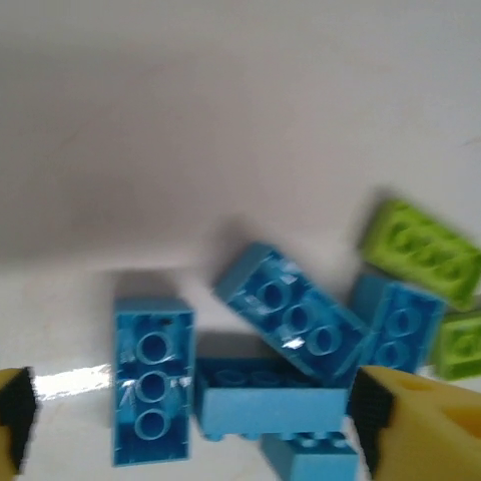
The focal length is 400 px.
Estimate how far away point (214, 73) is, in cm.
17.1
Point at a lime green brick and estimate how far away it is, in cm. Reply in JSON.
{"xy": [407, 243], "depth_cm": 18.9}
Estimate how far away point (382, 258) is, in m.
0.186
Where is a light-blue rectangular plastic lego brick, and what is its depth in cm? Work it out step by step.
Pixel: (153, 335)
Edge pixels: (114, 381), (191, 382)
Size in pixels = sqrt((191 - 114)**2 + (382 - 381)**2) = 77 px
Real size ~ 3.1 cm
Depth = focal length * real size / size in pixels = 400 * 3.1 / 77 = 16.1 cm
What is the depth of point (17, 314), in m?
0.164
